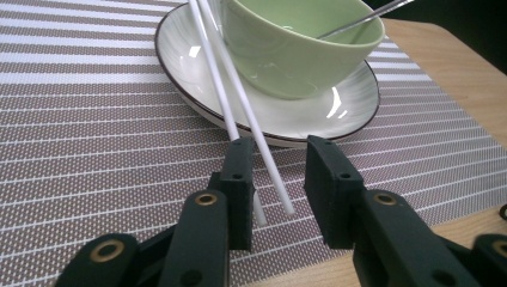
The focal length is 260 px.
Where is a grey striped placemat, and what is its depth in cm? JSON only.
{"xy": [111, 151], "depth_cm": 15.6}
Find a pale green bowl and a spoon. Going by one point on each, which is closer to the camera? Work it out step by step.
Pale green bowl: at (293, 65), depth ≈ 16.3 cm
Spoon: at (373, 14), depth ≈ 19.4 cm
Compare the depths: 16.3 < 19.4
Answer: pale green bowl
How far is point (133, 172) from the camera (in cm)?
15.1
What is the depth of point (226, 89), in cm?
20.0
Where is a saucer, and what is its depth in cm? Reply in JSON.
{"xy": [330, 116], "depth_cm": 21.1}
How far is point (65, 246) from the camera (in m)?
0.12
